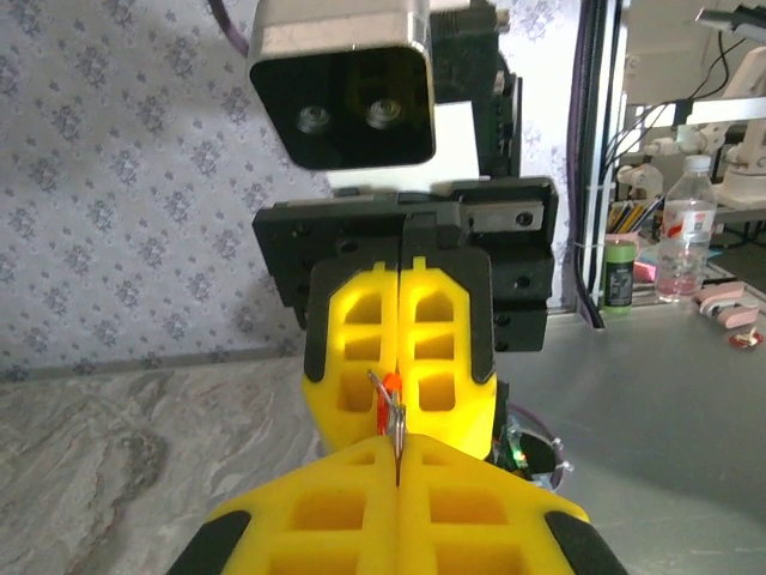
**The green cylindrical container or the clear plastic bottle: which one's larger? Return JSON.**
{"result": "clear plastic bottle"}

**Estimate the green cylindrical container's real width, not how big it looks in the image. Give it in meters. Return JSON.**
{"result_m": 0.044}

